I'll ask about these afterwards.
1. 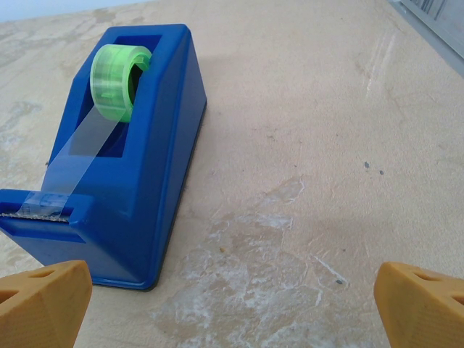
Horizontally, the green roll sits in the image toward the left.
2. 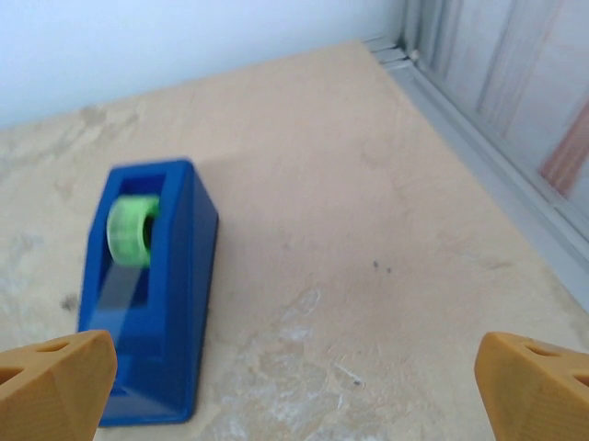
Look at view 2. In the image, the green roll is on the left.
